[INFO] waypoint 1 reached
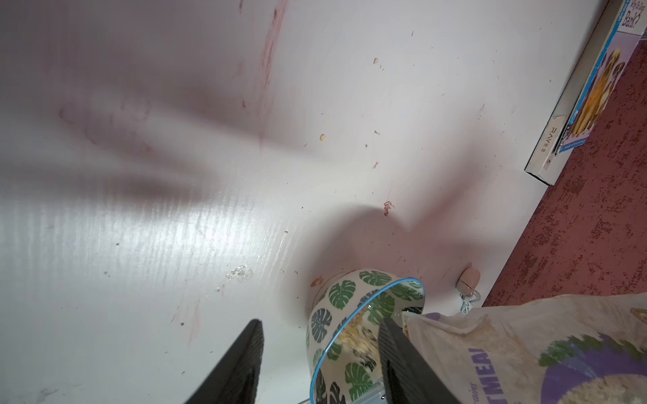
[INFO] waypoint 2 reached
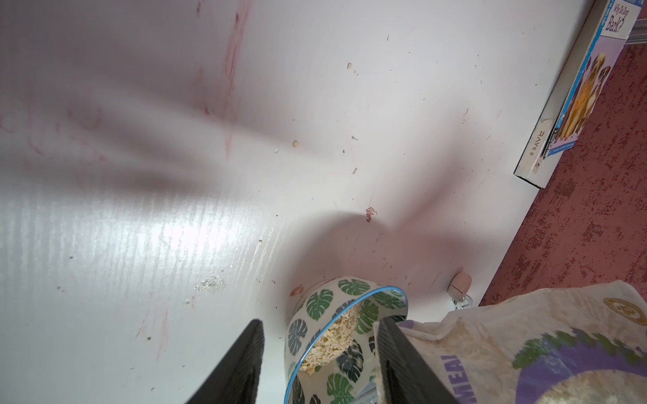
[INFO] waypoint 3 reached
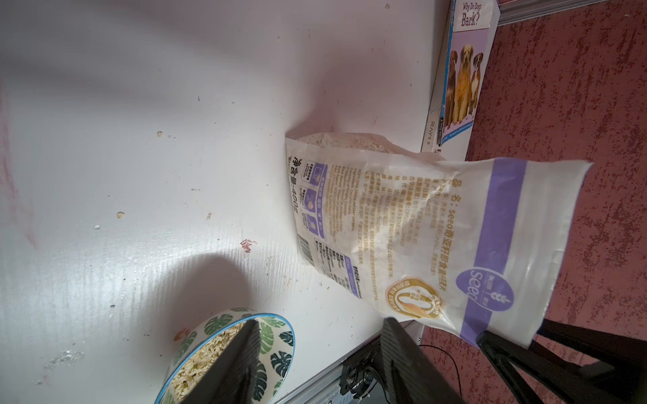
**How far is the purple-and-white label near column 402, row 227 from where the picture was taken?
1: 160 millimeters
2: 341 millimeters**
1: 160 millimeters

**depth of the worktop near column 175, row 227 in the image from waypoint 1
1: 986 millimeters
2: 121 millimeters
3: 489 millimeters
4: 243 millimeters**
2: 121 millimeters

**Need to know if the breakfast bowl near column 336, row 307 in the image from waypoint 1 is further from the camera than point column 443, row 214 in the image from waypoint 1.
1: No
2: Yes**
1: No

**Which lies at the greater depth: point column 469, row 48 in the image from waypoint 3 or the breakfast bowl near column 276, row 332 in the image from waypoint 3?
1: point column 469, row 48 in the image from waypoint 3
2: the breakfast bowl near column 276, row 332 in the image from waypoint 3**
1: point column 469, row 48 in the image from waypoint 3

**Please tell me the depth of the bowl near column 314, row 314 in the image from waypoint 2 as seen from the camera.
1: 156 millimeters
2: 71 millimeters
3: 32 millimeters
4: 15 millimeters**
1: 156 millimeters

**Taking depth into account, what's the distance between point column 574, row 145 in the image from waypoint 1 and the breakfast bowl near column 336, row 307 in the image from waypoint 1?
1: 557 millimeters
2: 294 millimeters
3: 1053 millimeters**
1: 557 millimeters

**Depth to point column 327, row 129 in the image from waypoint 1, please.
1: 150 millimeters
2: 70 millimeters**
1: 150 millimeters

